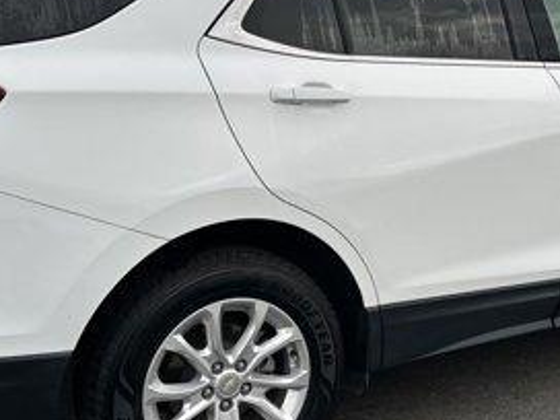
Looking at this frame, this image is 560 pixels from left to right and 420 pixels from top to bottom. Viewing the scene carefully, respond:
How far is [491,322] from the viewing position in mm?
3156

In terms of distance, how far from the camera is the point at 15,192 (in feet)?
7.88

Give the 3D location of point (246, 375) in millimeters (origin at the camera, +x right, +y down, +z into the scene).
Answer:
(-96, 480, 2771)

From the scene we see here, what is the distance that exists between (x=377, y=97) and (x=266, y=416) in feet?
3.31

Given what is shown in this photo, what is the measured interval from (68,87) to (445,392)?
6.41 ft

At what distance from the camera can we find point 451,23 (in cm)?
306

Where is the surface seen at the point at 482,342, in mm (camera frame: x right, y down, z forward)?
(688, 450, 3182)

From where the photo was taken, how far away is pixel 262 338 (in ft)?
9.29

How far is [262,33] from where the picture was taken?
8.93ft

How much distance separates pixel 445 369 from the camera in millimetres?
3864

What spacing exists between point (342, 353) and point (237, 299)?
48 cm

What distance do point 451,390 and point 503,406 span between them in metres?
0.24

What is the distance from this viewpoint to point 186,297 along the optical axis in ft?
8.58

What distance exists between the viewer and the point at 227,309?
8.93ft

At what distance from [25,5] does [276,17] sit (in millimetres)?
693

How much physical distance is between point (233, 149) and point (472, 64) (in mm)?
915

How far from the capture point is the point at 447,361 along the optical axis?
396 centimetres

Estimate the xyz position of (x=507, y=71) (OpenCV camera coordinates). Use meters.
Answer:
(0.75, -0.46, 3.09)

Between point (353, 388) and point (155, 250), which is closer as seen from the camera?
point (155, 250)
